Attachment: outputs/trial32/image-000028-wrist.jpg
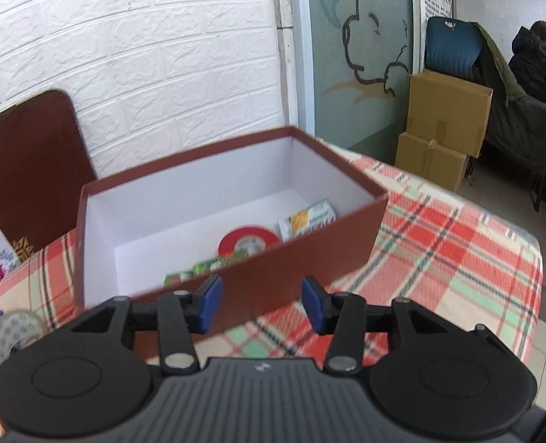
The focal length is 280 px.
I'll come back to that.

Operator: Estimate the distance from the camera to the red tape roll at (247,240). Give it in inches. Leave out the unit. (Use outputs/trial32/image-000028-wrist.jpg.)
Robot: 11.6
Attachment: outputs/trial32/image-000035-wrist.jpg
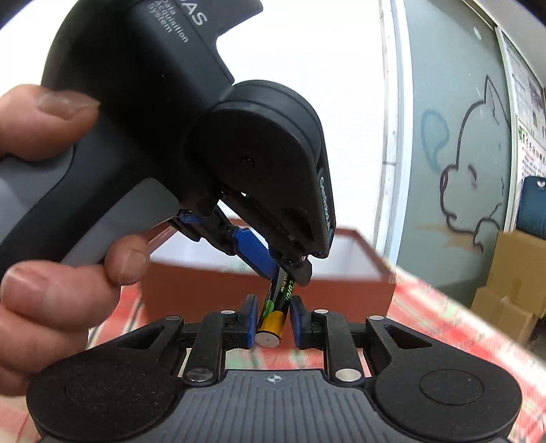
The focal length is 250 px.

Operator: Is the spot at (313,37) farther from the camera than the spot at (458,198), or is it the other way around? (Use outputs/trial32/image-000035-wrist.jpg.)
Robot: spot at (458,198)
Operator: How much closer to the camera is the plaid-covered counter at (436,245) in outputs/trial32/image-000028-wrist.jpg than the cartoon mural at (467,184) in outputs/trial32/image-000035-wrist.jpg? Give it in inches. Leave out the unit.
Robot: 23.6
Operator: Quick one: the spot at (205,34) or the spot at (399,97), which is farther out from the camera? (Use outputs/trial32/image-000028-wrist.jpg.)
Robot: spot at (399,97)
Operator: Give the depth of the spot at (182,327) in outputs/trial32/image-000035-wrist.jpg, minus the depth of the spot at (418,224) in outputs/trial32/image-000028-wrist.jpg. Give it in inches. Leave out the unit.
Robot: -9.1
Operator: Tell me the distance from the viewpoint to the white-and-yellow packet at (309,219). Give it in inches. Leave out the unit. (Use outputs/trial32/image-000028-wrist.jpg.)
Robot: 11.7
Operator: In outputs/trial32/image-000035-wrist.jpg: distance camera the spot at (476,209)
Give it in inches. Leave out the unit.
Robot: 36.4
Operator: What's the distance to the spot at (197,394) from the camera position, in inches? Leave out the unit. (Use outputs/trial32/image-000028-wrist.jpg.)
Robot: 1.9
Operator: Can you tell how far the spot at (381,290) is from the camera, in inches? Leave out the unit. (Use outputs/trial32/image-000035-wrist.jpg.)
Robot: 9.0
